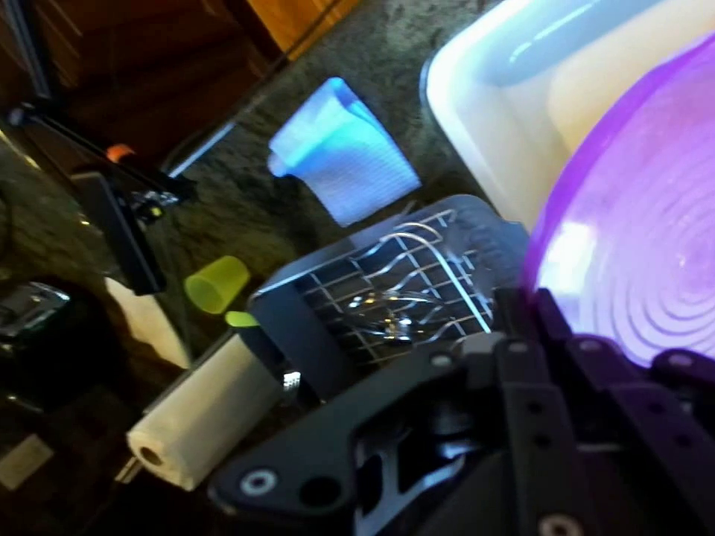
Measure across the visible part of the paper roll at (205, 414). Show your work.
True size ≈ 14.3 cm
Endpoints: (174, 384), (236, 445)
Size in pixels = √((236 - 174)² + (445 - 384)²) = 87 px
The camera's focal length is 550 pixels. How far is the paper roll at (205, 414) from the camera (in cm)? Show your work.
Distance from the camera = focal length × true size / size in pixels = 550 × 14.3 / 87 = 90.4 cm
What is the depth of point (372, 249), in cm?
70.9
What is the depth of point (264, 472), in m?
0.087
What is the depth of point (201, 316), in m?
1.075
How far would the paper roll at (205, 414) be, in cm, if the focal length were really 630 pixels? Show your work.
Distance from the camera = focal length × true size / size in pixels = 630 × 14.3 / 87 = 103.6 cm
